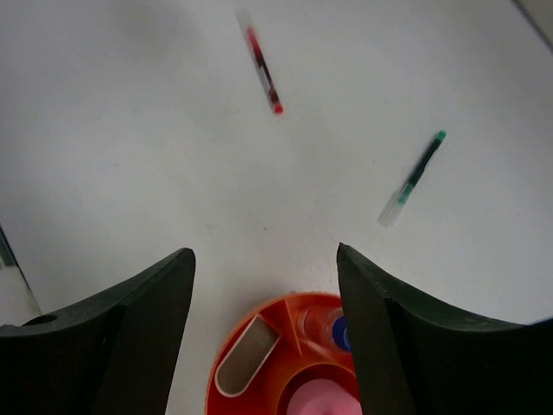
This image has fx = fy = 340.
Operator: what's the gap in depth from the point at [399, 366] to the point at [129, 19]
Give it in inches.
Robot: 12.5
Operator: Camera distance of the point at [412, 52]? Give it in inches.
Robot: 17.3
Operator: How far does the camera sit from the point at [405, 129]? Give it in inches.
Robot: 16.0
